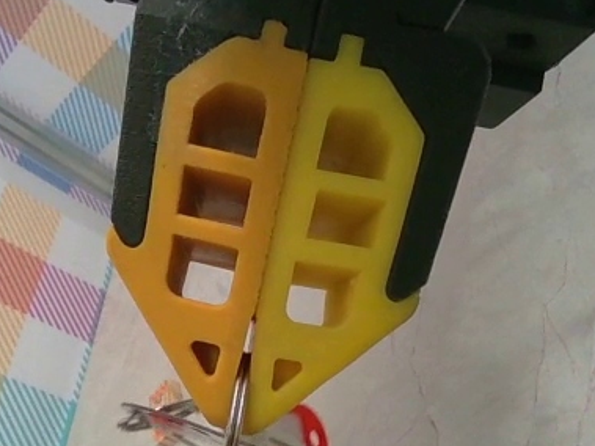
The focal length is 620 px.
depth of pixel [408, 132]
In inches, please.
Approx. 3.7 in.
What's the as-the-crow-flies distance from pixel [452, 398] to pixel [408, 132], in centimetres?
Approx. 29.2 cm.
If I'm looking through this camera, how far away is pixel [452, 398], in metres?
Approx. 0.353 m.
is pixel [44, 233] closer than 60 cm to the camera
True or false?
False.
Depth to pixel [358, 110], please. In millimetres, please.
Approx. 93 mm.
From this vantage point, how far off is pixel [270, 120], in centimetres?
Approx. 9.1 cm.
